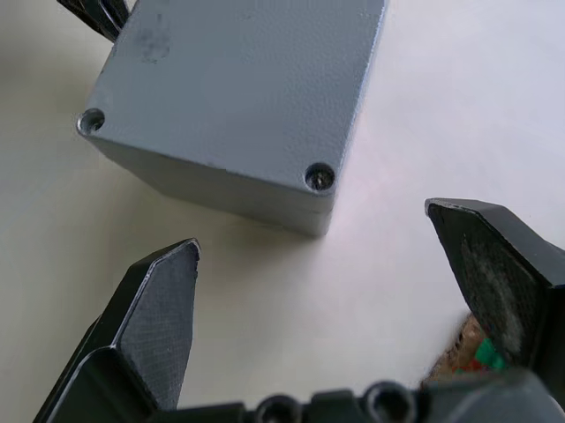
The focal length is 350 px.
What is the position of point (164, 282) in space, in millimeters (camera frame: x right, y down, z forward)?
(-27, 17, 79)

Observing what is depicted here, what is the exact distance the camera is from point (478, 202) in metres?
0.085

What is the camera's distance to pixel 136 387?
0.206ft

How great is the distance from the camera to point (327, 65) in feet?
0.292

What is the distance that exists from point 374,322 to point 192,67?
0.321ft

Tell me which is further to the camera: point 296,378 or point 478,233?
point 296,378

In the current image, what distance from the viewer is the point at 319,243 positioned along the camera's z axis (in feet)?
0.412

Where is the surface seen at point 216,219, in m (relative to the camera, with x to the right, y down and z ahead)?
(-0.024, 0.004, 0.127)

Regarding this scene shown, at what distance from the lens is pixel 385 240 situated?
125 mm

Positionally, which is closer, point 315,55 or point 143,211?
point 315,55

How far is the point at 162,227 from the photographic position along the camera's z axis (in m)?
0.124

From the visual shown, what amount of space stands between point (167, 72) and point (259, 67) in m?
0.024

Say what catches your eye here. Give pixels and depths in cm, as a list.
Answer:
- lid [242,87]: 8.8 cm

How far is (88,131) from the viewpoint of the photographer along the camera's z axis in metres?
0.087

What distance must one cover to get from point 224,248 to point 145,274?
0.167 ft

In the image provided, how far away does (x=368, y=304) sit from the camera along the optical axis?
0.119 meters

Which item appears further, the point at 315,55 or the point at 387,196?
the point at 387,196
